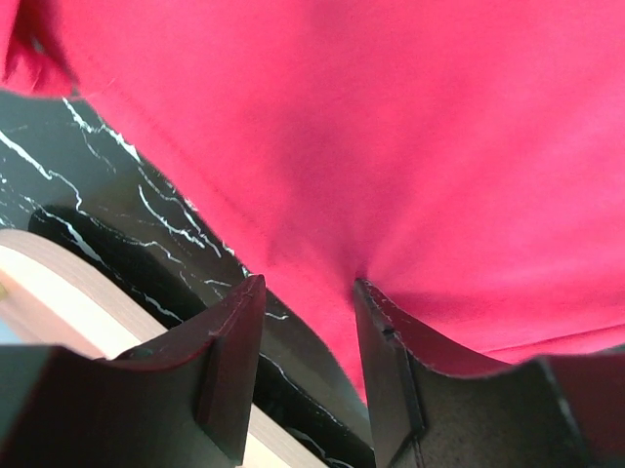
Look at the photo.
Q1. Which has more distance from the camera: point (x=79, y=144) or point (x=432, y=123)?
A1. point (x=79, y=144)

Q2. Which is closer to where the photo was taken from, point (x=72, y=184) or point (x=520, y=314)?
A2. point (x=520, y=314)

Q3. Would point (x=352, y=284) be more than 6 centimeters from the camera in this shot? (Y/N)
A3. Y

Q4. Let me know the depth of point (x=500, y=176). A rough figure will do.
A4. about 11 centimeters

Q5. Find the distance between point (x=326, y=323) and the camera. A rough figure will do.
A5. about 17 centimeters

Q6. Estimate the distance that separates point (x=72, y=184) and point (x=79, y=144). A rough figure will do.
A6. about 3 centimeters

